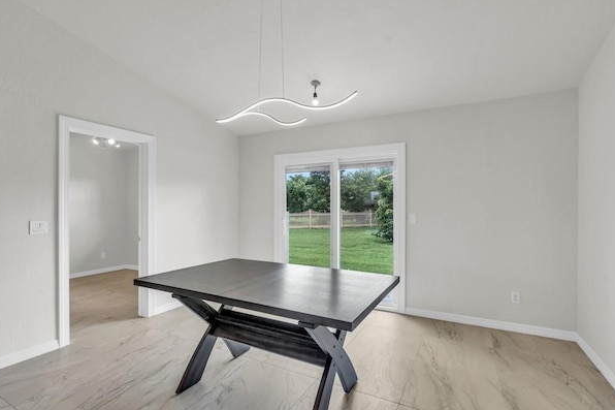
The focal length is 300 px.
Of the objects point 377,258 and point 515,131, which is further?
point 377,258

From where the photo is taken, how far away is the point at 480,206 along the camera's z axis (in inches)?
127

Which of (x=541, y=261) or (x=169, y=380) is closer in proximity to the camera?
(x=169, y=380)

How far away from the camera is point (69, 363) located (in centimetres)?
252

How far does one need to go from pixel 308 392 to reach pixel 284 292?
2.74 feet

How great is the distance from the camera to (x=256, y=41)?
2729 millimetres

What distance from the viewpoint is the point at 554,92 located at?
291 cm

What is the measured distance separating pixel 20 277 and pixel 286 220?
2.89 m

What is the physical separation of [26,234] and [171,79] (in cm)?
207

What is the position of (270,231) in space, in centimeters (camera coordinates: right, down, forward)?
(-55, 41, 456)

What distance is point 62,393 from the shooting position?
6.90ft

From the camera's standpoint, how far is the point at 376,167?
153 inches

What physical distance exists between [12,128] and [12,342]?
1742 millimetres

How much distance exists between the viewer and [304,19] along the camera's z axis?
7.89 ft

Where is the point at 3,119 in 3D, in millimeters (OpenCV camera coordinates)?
(-2415, -680, 2474)

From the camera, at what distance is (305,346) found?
75.1 inches

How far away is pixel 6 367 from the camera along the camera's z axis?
2.44 m

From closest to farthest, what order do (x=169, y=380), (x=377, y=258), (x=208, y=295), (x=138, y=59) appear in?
(x=208, y=295)
(x=169, y=380)
(x=138, y=59)
(x=377, y=258)

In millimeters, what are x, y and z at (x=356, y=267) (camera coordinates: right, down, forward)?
(663, 849, 4034)

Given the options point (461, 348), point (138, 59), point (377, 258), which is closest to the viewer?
point (461, 348)

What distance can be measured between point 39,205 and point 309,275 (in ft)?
8.02

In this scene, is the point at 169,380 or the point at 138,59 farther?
the point at 138,59

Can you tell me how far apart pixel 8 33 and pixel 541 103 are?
4.75m
